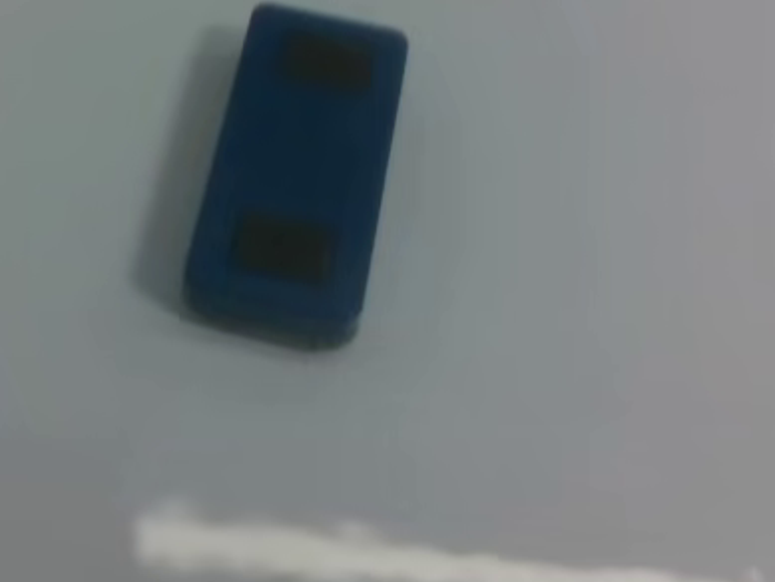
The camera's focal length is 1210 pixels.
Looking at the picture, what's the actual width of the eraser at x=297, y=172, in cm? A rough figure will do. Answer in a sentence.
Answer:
In reality, the eraser at x=297, y=172 is 6 cm wide.
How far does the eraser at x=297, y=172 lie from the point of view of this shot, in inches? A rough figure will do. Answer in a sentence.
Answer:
The camera sees the eraser at x=297, y=172 at a depth of 15 in.
